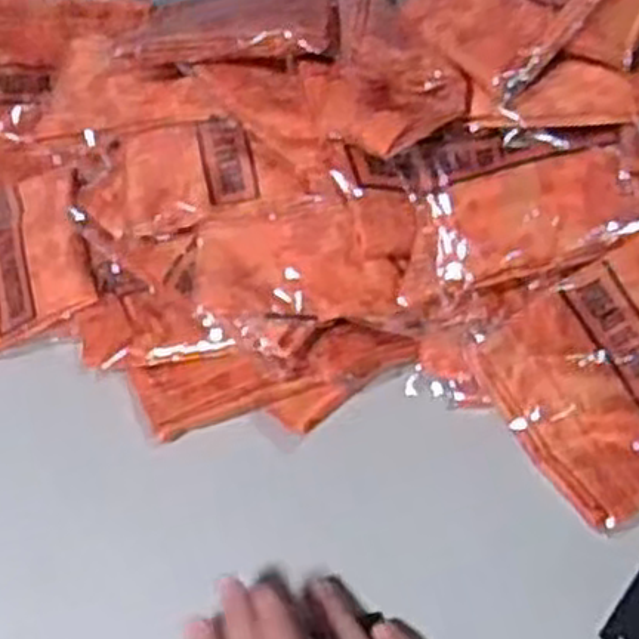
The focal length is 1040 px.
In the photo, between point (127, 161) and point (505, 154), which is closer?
point (505, 154)

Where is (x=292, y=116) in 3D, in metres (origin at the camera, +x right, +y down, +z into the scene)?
(-0.015, -0.111, 0.574)

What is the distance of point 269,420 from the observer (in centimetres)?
56.3

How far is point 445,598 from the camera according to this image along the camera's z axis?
498 mm

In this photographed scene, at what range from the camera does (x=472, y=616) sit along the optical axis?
0.49 meters

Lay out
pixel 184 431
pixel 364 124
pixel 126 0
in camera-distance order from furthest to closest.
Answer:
pixel 126 0 > pixel 184 431 > pixel 364 124

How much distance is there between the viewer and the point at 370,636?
46.3 centimetres

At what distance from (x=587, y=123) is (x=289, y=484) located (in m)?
0.24

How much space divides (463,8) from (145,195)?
0.642ft

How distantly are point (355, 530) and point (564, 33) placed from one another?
0.865 ft

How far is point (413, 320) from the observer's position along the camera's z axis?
55.3 cm

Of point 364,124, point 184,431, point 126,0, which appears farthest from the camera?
point 126,0

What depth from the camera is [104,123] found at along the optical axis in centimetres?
60.7

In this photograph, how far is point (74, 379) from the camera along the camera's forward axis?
573 mm

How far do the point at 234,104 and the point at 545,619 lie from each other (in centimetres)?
32.2

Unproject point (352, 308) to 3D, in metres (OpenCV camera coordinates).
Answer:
(0.017, -0.006, 0.548)

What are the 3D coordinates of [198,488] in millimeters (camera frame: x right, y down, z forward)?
(-64, 91, 550)

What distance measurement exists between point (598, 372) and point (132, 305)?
0.26 metres

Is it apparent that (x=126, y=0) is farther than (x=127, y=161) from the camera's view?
Yes

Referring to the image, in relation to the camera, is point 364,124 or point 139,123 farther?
point 139,123

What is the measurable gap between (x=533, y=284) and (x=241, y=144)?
177 millimetres

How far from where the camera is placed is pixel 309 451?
1.827 feet

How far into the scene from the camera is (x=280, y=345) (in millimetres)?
553
